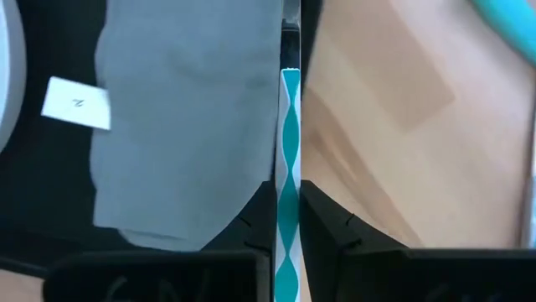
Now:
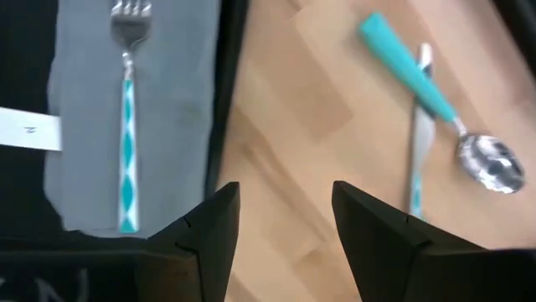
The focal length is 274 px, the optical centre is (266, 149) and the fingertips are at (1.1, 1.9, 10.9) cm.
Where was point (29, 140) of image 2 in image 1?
[77, 114]
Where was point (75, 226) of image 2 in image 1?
[110, 224]
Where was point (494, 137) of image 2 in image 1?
out of view
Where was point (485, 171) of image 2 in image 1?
out of view
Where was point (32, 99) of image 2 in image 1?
[83, 61]
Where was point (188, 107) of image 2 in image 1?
[252, 82]
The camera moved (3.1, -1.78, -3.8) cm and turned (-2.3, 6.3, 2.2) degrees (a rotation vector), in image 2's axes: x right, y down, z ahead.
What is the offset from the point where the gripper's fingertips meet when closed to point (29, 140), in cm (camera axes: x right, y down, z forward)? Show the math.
Match in image 1: (77, 114)
Lens distortion: small
Corrected for the turn = (77, 114) rotated by (2.3, -6.3, -2.2) degrees = (26, 108)
Shift in y = 108 − 140 = -32 px
Pixels from centre = 108 − 149 = -41 px
Depth = (focal length × move down − pixels from centre × move ahead) ÷ shift = (274 × (-1.78) − (-41) × (-3.8)) ÷ (-32) = (-487.72 − 155.8) ÷ (-32) = -643.52 ÷ (-32) = 20.1 cm
Right of the camera ≈ -17.7 cm
Down from the camera ≈ -0.7 cm
Offset = (right, down, depth) − fingertips = (-17.7, -0.7, 20.1) − (1.1, 1.9, 10.9) = (-18.8, -2.6, 9.2) cm
Would closing now pinch that exact spot? no
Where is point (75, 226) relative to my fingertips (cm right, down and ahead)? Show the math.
Match in image 1: (110, 224)
Lens distortion: small
Corrected for the turn = (110, 224) rotated by (2.3, -6.3, -2.2) degrees = (72, 224)
Shift in x = 72 − 75 = -3 px, too small to triangulate
Estimated depth ≈ 22.6 cm
Right of the camera ≈ -16.0 cm
Down from the camera ≈ 6.5 cm
Offset = (right, down, depth) − fingertips = (-16.0, 6.5, 22.6) − (1.1, 1.9, 10.9) = (-17.1, 4.6, 11.7) cm
Would closing now pinch that exact spot? no
